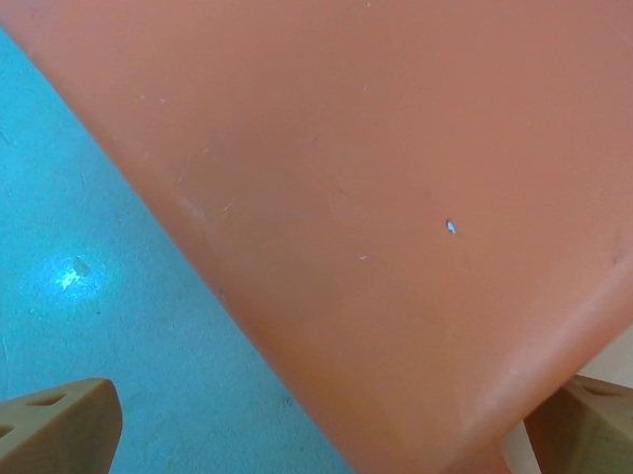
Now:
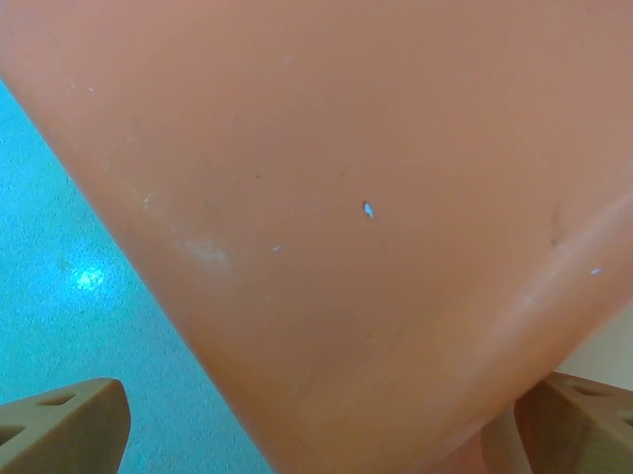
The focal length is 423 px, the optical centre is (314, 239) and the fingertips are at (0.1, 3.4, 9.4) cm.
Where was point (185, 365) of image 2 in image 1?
[203, 365]
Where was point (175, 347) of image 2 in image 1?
[193, 347]
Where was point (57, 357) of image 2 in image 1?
[73, 357]
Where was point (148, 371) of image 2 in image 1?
[166, 371]
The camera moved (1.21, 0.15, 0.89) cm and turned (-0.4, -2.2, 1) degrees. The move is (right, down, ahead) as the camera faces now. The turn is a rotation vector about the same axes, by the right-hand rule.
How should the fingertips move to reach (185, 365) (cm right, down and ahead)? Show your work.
In image 1: (203, 365)
Lens distortion: small
With the camera's turn undone = (203, 365) rotated by (0.4, 2.2, -1) degrees = (223, 362)
Shift in x = 223 - 185 = 38 px
Pixels from centre = 223 - 314 = -91 px
Depth = (focal length * move right - pixels from centre * move ahead) / shift = (423 * 1.21 - (-91) * 0.89) / 38 = (511.83 - (-80.99)) / 38 = 592.82 / 38 = 15.6 cm
Right of the camera = (x - centre x) * depth / focal length = (185 - 314) * 15.6 / 423 = -4.8 cm
Down from the camera = (y - centre y) * depth / focal length = (365 - 239) * 15.6 / 423 = 4.6 cm
From the fingertips = (right, down, depth) - fingertips = (-4.8, 4.6, 15.6) - (0.1, 3.4, 9.4) = (-4.9, 1.2, 6.2) cm
Between the fingers? no
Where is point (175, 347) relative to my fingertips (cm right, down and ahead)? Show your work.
In image 1: (193, 347)
Lens distortion: small
With the camera's turn undone = (193, 347) rotated by (0.4, 2.2, -1) degrees = (212, 345)
Shift in x = 212 - 175 = 37 px
Pixels from centre = 212 - 314 = -102 px
Depth = (focal length * move right - pixels from centre * move ahead) / shift = (423 * 1.21 - (-102) * 0.89) / 37 = (511.83 - (-90.78)) / 37 = 602.61 / 37 = 16.3 cm
Right of the camera = (x - centre x) * depth / focal length = (175 - 314) * 16.3 / 423 = -5.4 cm
Down from the camera = (y - centre y) * depth / focal length = (347 - 239) * 16.3 / 423 = 4.2 cm
From the fingertips = (right, down, depth) - fingertips = (-5.4, 4.2, 16.3) - (0.1, 3.4, 9.4) = (-5.5, 0.8, 6.9) cm
Between the fingers? no
